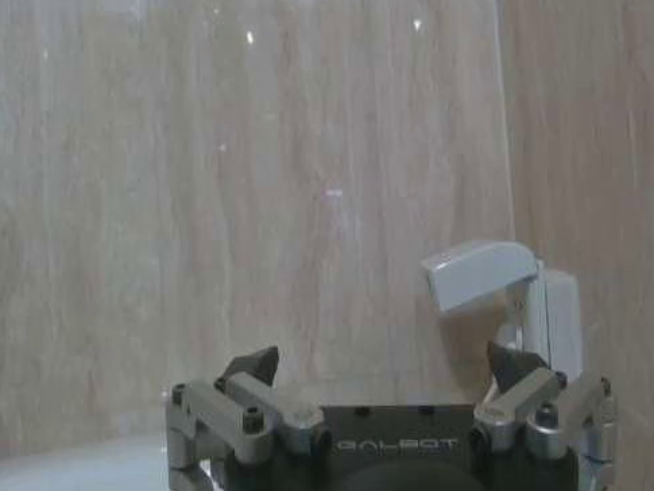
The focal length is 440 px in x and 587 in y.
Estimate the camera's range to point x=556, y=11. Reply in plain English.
The estimated depth of point x=556, y=11 from the camera is 43.6 centimeters.

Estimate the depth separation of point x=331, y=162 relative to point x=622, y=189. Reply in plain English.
Seen from the camera, point x=331, y=162 lies further off than point x=622, y=189 by about 25.0 centimeters.

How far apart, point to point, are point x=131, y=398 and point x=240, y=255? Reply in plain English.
Straight-line distance, point x=131, y=398 to point x=240, y=255: 19.4 centimeters.

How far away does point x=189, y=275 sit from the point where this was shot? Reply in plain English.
The depth of point x=189, y=275 is 59.2 centimeters.

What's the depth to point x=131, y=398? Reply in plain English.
Point x=131, y=398 is at a depth of 58.5 centimeters.

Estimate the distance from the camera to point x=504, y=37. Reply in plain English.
From the viewpoint of this photo, point x=504, y=37 is 57.2 centimeters away.

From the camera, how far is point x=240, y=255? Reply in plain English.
From where the picture was taken, point x=240, y=255 is about 59.2 centimeters away.

